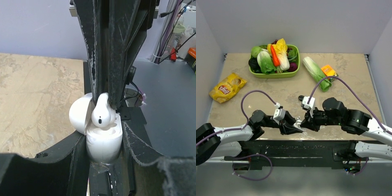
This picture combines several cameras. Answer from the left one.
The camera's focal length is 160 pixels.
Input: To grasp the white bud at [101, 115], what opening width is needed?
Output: ~1.4 cm.
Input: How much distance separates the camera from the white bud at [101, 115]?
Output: ~10.2 cm.
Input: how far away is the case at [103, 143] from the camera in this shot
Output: ~9.6 cm.
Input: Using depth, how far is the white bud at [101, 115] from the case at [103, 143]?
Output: ~1.8 cm.
